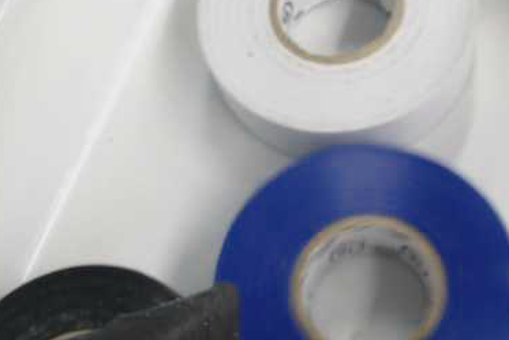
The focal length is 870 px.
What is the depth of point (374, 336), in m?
0.214
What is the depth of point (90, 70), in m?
0.252
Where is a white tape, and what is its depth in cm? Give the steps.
Pixel: (385, 90)
Endpoints: (204, 51), (474, 51)
Size in the image = 474 - 204 = 270 px
Physical size ≈ 7.3 cm
Distance from the camera = focal length * physical size / size in the image = 870 * 7.3 / 270 = 23.5 cm
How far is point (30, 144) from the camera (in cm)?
24.1
